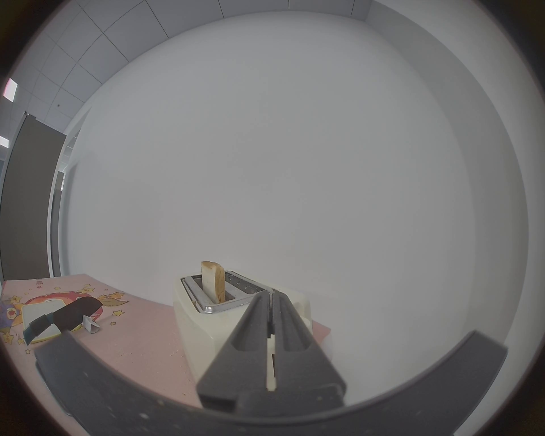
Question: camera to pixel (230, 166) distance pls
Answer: 40.9 centimetres.

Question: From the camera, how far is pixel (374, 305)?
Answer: 32.4 centimetres.

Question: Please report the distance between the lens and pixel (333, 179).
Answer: 37.6 centimetres.

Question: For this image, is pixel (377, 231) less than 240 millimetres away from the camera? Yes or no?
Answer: No.

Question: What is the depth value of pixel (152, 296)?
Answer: 38.2 centimetres.

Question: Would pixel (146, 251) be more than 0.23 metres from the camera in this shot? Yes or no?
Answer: Yes.

